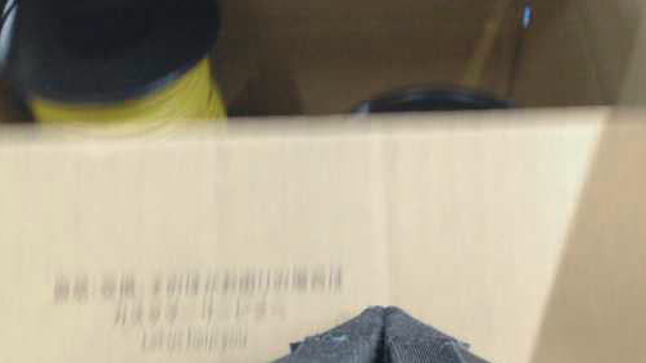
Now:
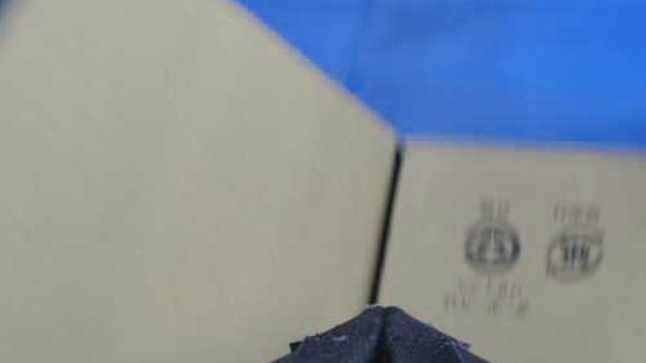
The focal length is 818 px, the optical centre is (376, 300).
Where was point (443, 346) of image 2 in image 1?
on the gripper
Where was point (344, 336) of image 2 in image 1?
on the gripper
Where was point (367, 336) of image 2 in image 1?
on the gripper
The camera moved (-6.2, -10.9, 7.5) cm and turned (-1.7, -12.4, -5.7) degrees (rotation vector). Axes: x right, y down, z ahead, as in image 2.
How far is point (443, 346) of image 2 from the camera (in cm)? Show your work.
In image 1: it moves with the camera, so can't triangulate
Depth: about 12.6 cm
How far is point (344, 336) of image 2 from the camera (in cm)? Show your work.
In image 1: it moves with the camera, so can't triangulate
Depth: about 12.9 cm
